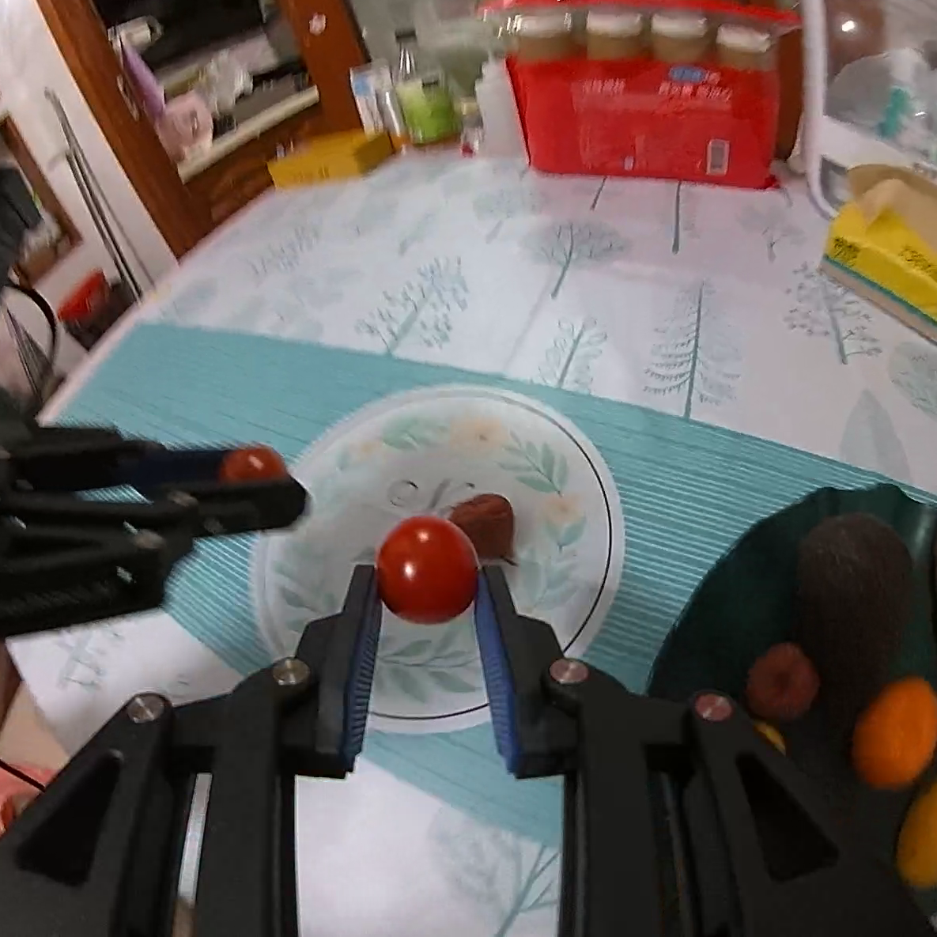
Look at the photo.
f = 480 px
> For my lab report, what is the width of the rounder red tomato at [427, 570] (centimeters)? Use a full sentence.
To fit around the rounder red tomato at [427, 570], the fingers should spread 2.5cm.
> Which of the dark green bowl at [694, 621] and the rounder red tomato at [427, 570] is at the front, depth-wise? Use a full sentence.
Depth-wise, of the dark green bowl at [694, 621] and the rounder red tomato at [427, 570], the nearer is the rounder red tomato.
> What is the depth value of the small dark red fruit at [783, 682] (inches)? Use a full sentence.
Along the camera's viewing axis, the small dark red fruit at [783, 682] is 5.1in out.
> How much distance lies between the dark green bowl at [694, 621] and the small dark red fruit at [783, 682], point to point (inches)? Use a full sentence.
Taking depth into account, the dark green bowl at [694, 621] and the small dark red fruit at [783, 682] are 1.9in apart.
